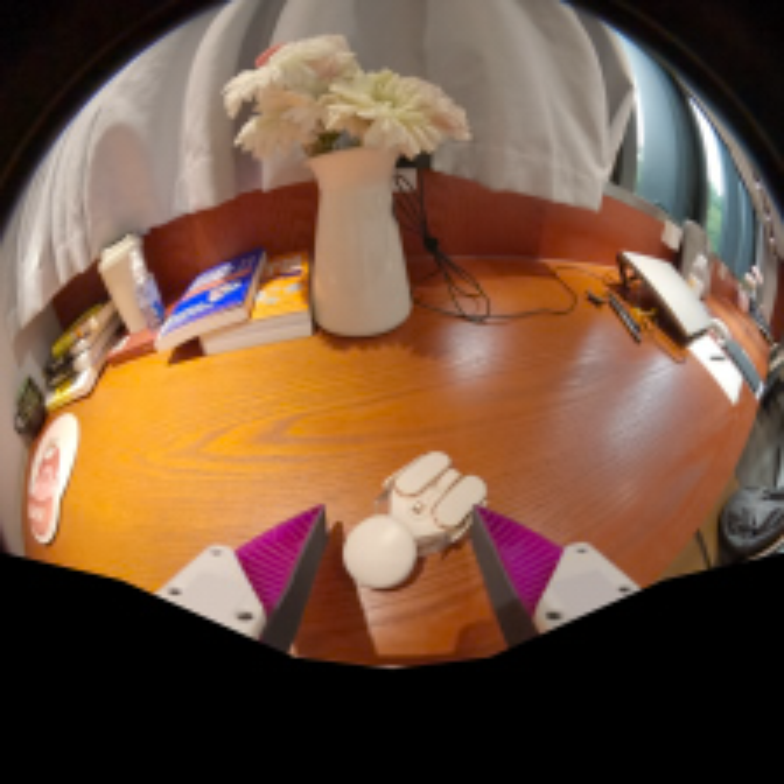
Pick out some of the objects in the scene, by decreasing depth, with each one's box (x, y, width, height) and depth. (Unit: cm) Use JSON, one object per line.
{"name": "yellow book", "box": [200, 252, 112, 102], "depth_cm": 34.5}
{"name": "blue book", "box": [154, 248, 112, 102], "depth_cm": 34.4}
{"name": "white vase", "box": [308, 147, 105, 189], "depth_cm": 32.0}
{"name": "white round ball", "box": [343, 514, 73, 74], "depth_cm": 15.9}

